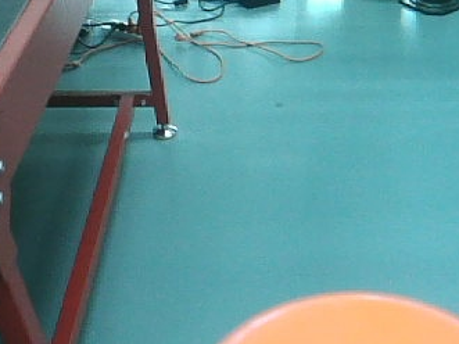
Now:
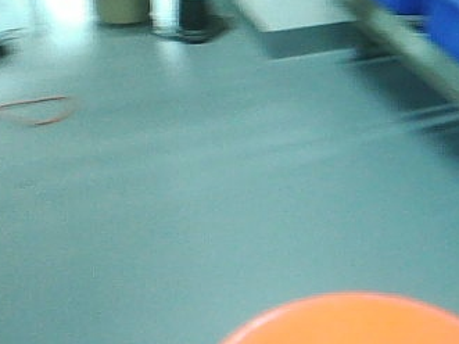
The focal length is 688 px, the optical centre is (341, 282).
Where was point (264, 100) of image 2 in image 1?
out of view
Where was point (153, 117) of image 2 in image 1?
[381, 71]
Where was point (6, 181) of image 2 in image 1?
[251, 105]
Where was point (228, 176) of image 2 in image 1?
[434, 131]
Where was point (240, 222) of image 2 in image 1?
[435, 171]
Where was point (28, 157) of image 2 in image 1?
[272, 89]
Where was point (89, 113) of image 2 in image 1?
[328, 60]
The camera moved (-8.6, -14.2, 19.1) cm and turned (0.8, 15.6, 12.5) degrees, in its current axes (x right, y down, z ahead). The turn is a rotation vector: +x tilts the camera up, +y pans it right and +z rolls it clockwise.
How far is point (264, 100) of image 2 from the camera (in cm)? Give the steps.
Same point in image 1: out of view, so can't triangulate
Estimated depth ≈ 254.4 cm
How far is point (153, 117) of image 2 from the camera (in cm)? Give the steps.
Same point in image 1: (381, 71)
Lens distortion: small
With the camera's turn undone = (381, 71) rotated by (-0.8, -15.6, -12.5) degrees = (146, 92)
Disparity in y = 92 - 117 = -25 px
Pixels from centre = 92 - 282 = -190 px
Depth = (focal length · move down - pixels from centre · move ahead) / disparity = (688 · (-14.2) - (-190) · 19.1) / (-25) = (-9769.6 - (-3629)) / (-25) = -6140.6 / (-25) = 245.6 cm
